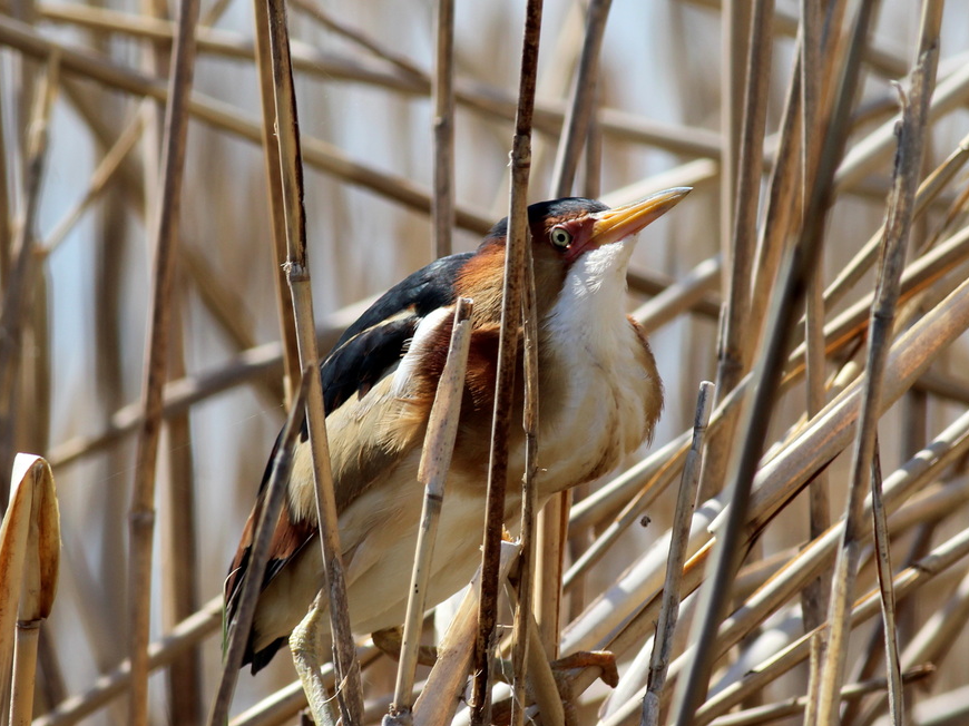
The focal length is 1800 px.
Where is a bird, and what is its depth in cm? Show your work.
Position in the image: (401, 401)
Edge pixels: (245, 660), (685, 190)
Size in pixels = sqrt((685 - 245)^2 + (660 - 190)^2) = 644 px
Real size: about 29.7 cm
Depth = focal length * real size / size in pixels = 1800 * 29.7 / 644 = 83.0 cm
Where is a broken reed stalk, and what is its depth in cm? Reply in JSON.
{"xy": [666, 621], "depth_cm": 65.6}
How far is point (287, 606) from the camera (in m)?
0.92
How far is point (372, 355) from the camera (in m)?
0.86
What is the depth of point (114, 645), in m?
1.22
